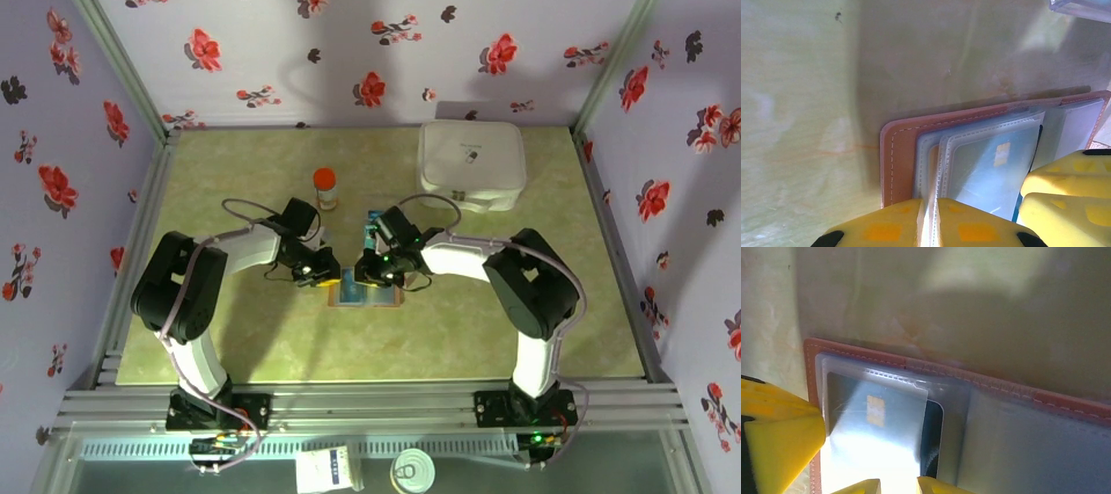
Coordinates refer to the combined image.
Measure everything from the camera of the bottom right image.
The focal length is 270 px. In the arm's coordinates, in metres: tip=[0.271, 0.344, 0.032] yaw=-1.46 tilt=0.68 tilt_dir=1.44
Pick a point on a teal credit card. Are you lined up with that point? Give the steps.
Teal credit card: pixel (872, 420)
Where the gripper would land if lowered straight down: (923, 469)
Error right in the picture ≈ -0.024 m
Error up in the picture ≈ 0.016 m
Picture right, in the arm's axes = (cos(yaw), sin(yaw)) = (cos(-1.46), sin(-1.46)) = (0.111, -0.994)
Picture up, in the arm's axes = (-sin(yaw), cos(yaw)) = (0.994, 0.111)
Move = error right × picture right + error up × picture up = -0.024 × (0.111, -0.994) + 0.016 × (0.994, 0.111) = (0.013, 0.026) m
New position = tip + move = (0.271, 0.344) + (0.013, 0.026) = (0.284, 0.370) m
Length of the move = √(0.013² + 0.026²) = 0.029 m
Lined up (within 0.02 m)? 0.029 ≥ 0.02, so no
